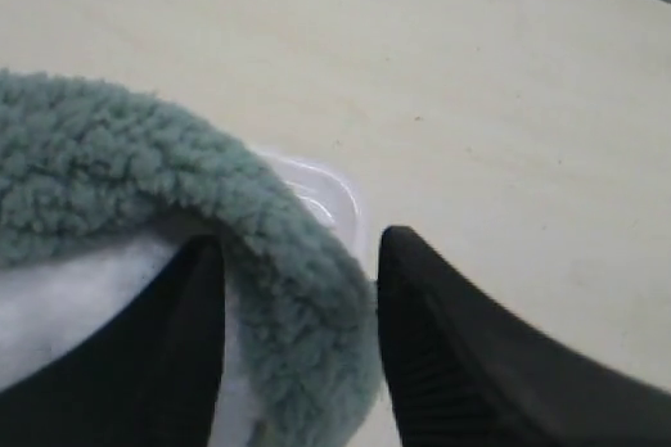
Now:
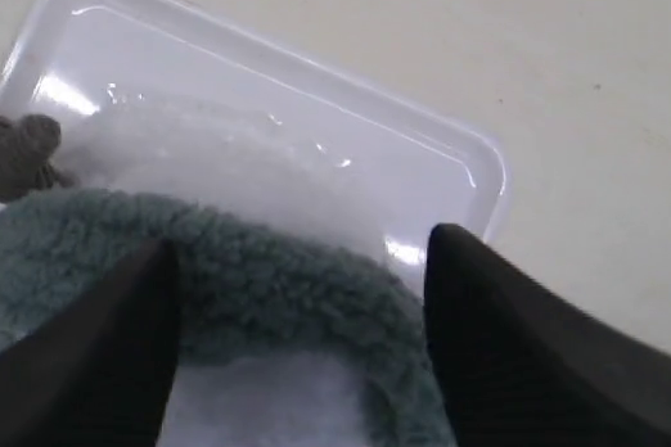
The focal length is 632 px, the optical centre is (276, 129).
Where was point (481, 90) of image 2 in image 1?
[316, 129]
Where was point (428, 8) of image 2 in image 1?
[251, 62]
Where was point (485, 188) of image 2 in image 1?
[341, 217]
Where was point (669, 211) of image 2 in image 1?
[508, 217]
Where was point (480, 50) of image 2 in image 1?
[306, 95]
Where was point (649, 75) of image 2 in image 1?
[455, 101]
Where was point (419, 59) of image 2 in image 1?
[253, 108]
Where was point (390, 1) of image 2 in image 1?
[214, 59]
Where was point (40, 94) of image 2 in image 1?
out of view
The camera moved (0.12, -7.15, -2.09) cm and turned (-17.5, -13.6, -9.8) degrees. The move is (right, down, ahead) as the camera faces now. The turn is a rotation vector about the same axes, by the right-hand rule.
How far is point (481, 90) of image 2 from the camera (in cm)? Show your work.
Same point in image 1: (316, 129)
Lens distortion: small
Corrected for the turn = (316, 129) rotated by (17.5, 13.6, 9.8) degrees = (495, -53)
Disparity in y = -53 - 90 = -143 px
Pixels from centre = -53 - 129 = -182 px
Depth = (focal length * move down - pixels from centre * move ahead) / disparity = (632 * (-7.15) - (-182) * (-2.09)) / (-143) = (-4518.8 - 380.38) / (-143) = -4899.18 / (-143) = 34.3 cm
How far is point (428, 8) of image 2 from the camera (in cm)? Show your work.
Same point in image 1: (251, 62)
Lens distortion: small
Corrected for the turn = (251, 62) rotated by (17.5, 13.6, 9.8) degrees = (439, -140)
Disparity in y = -140 - 8 = -148 px
Pixels from centre = -140 - 129 = -269 px
Depth = (focal length * move down - pixels from centre * move ahead) / disparity = (632 * (-7.15) - (-269) * (-2.09)) / (-148) = (-4518.8 - 562.21) / (-148) = -5081.01 / (-148) = 34.3 cm
